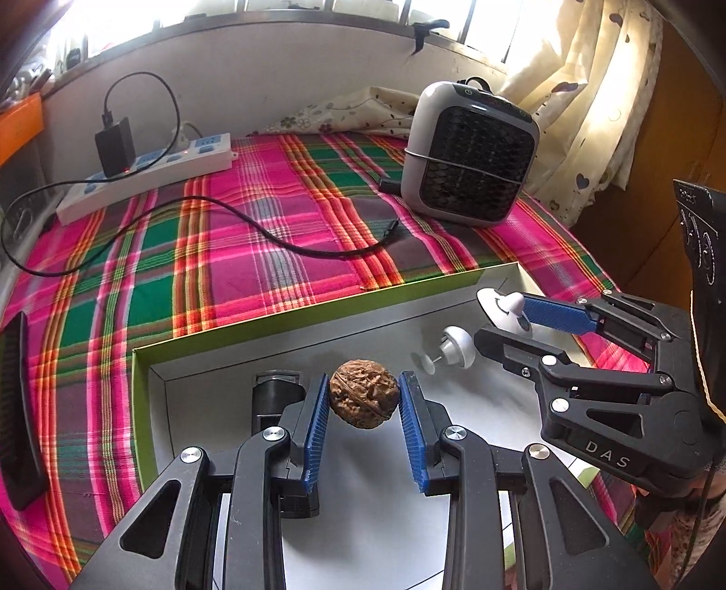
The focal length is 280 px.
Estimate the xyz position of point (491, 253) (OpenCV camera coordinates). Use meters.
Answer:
(0.122, -0.052, 0.242)

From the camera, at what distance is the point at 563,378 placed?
0.298 feet

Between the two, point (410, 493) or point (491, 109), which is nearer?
point (410, 493)

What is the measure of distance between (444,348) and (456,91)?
19.5 cm

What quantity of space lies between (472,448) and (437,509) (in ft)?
0.233

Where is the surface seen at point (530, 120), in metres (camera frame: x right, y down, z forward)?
(0.144, -0.162, 0.168)

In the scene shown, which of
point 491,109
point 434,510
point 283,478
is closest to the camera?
point 283,478

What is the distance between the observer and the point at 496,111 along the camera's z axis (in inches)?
6.54

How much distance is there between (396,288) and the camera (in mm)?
143

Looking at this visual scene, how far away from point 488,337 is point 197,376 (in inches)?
6.18

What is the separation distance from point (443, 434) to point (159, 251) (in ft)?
0.751

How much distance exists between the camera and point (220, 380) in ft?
0.428

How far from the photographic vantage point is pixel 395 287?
14.2cm

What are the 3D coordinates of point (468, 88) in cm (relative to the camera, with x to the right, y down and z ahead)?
(8.5, -17.8, 16.2)

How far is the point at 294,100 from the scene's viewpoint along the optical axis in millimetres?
350

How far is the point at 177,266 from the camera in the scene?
172 millimetres

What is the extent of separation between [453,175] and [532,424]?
0.202m

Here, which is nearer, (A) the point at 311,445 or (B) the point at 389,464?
(A) the point at 311,445

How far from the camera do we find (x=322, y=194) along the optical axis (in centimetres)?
25.4

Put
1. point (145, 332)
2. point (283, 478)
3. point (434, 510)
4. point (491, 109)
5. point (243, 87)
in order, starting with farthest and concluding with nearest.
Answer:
point (243, 87) > point (491, 109) > point (145, 332) > point (434, 510) > point (283, 478)

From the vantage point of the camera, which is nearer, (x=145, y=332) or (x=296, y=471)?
(x=296, y=471)

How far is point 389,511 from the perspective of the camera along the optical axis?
106 mm
